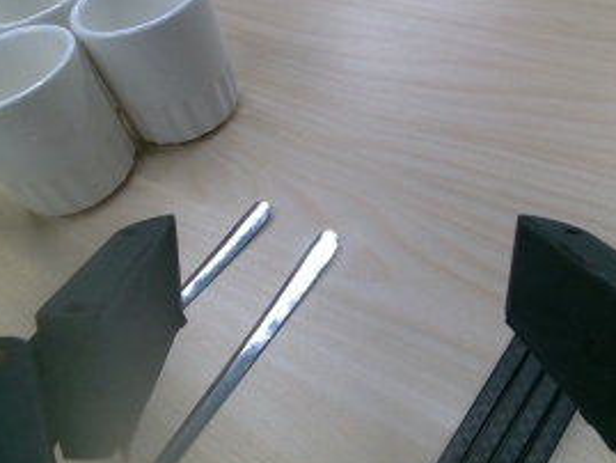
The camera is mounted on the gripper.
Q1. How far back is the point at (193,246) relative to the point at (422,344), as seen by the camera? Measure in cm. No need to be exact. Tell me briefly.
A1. About 4 cm further away.

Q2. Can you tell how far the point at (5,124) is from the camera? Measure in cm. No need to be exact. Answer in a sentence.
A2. The camera is 19 cm from the point at (5,124).

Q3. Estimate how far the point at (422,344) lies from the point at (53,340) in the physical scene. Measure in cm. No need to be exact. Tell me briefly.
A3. Looks like 13 cm.

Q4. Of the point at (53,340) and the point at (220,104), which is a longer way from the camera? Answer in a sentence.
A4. The point at (220,104) is farther.

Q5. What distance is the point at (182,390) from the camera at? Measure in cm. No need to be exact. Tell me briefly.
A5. Maybe 18 cm.

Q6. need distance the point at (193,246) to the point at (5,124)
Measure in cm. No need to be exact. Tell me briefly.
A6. Looks like 9 cm.

